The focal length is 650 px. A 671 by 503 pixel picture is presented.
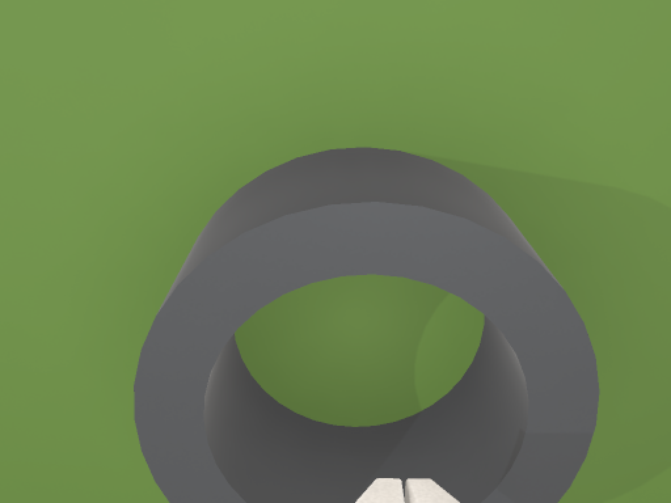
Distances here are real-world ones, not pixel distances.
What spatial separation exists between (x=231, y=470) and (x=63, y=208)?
86 millimetres

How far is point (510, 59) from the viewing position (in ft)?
0.553

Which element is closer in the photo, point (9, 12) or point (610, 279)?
point (9, 12)

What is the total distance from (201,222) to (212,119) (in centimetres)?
2.9

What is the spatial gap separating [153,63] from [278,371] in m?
0.097

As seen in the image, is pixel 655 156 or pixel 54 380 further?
pixel 54 380

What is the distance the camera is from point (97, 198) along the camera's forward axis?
0.598 feet

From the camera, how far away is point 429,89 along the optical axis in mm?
171

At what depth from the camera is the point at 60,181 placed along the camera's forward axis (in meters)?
0.181

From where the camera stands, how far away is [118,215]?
0.605 ft

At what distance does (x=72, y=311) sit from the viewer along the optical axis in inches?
7.71

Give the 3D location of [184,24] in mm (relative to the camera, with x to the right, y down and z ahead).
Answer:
(-38, -57, 165)

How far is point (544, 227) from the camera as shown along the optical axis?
0.186 meters

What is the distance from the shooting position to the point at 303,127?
0.175m

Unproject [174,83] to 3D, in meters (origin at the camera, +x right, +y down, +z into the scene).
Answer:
(-0.042, -0.044, 0.171)

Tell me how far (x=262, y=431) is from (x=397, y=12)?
12.1cm

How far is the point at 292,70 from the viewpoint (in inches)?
6.67

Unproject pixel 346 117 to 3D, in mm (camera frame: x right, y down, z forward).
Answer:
(3, -36, 174)

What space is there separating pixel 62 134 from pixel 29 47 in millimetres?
23

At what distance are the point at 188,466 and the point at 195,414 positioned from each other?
16 mm

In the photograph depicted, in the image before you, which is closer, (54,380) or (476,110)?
(476,110)
